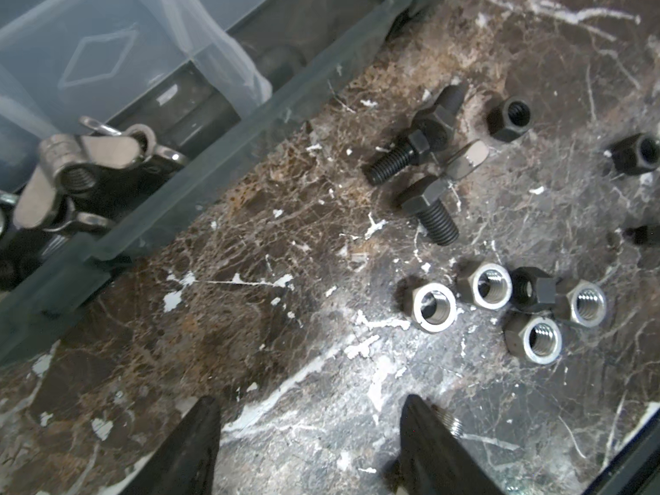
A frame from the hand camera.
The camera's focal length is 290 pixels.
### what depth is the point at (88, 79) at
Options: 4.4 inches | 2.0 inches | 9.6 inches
4.4 inches

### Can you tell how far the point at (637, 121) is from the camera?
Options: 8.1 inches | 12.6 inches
8.1 inches

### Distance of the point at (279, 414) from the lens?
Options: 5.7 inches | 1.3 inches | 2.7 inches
5.7 inches

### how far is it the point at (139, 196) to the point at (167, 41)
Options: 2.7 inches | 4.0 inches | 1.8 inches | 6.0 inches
2.7 inches

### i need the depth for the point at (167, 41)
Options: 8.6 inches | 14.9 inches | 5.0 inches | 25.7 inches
5.0 inches

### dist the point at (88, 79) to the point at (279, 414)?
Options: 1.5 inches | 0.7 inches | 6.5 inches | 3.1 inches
6.5 inches

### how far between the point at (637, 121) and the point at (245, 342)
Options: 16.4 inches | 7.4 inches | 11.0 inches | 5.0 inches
11.0 inches

